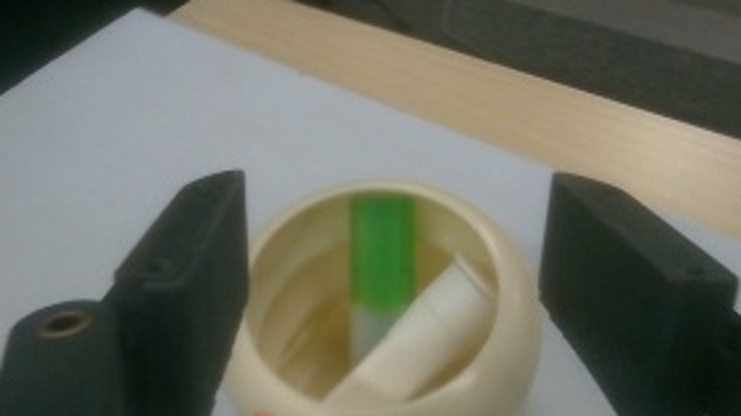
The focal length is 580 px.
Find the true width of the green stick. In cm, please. The span of the green stick from edge to edge is 2.2 cm.
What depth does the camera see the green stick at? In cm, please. In camera coordinates, the green stick has a depth of 20.3 cm.
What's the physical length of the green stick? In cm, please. Along its longest axis, the green stick measures 4.9 cm.
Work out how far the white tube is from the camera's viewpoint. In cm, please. The camera's distance to the white tube comes out to 18.4 cm.
